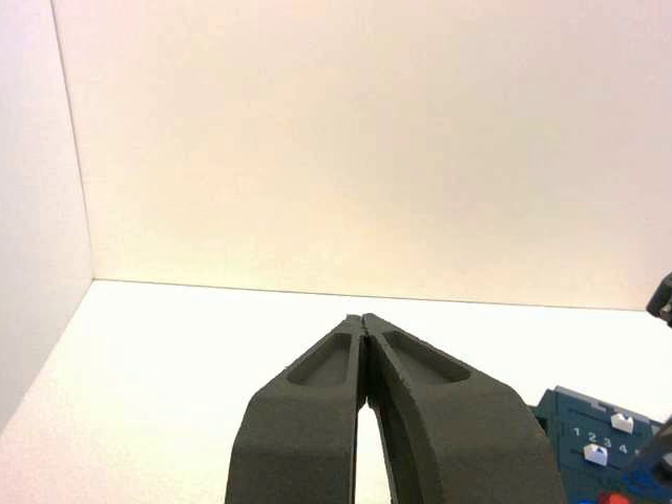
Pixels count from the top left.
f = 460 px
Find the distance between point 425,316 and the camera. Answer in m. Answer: 0.730m
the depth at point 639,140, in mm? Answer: 635mm
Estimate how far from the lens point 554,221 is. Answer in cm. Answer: 69.6cm
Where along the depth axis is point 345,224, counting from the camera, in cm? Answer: 68.3cm
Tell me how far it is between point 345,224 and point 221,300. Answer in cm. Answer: 22.7cm
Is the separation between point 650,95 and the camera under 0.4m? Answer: nope
